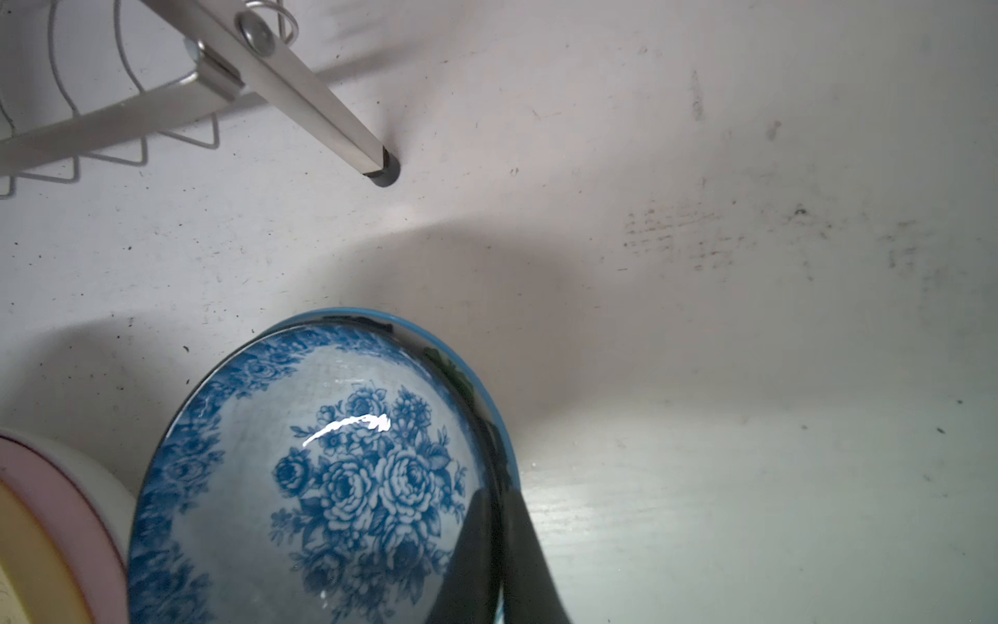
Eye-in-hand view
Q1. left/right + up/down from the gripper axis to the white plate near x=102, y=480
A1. 0.179 meters to the left, 0.050 meters down.

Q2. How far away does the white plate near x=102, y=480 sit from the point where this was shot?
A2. 0.159 meters.

